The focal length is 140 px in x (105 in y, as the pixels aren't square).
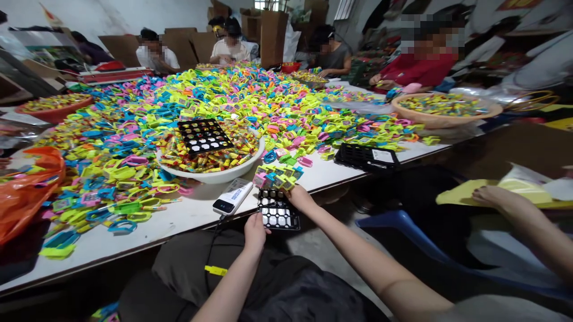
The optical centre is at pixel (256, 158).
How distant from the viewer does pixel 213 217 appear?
40.6 centimetres

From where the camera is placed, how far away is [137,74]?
101.3 cm

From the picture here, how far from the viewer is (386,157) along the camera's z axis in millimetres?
511

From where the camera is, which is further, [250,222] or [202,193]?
[202,193]

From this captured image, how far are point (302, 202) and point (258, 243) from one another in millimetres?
168

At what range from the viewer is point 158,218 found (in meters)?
0.413

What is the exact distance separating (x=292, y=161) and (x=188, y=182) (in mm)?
403

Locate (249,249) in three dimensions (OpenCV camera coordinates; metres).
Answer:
(-0.015, 0.272, 0.312)

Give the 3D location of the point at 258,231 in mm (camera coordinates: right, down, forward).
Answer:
(7, 242, 347)

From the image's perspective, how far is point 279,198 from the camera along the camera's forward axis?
0.447 m

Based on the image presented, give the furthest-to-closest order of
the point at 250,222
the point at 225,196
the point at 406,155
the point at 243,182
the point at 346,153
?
the point at 406,155
the point at 346,153
the point at 243,182
the point at 225,196
the point at 250,222

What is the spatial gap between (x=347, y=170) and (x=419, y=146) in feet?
1.499

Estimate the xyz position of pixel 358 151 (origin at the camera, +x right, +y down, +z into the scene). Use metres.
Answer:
(0.401, -0.037, 0.542)

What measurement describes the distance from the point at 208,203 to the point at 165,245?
15.6 cm

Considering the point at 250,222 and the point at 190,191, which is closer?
the point at 250,222

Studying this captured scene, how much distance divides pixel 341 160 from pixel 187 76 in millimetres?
1089

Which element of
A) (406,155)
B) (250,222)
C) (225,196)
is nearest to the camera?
(250,222)

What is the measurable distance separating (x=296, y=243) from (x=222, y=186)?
2.421 feet

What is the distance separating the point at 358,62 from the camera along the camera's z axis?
2.541m

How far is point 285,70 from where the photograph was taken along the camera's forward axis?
71.77 inches

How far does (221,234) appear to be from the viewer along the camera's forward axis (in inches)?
16.15

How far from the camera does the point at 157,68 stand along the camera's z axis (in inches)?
69.70
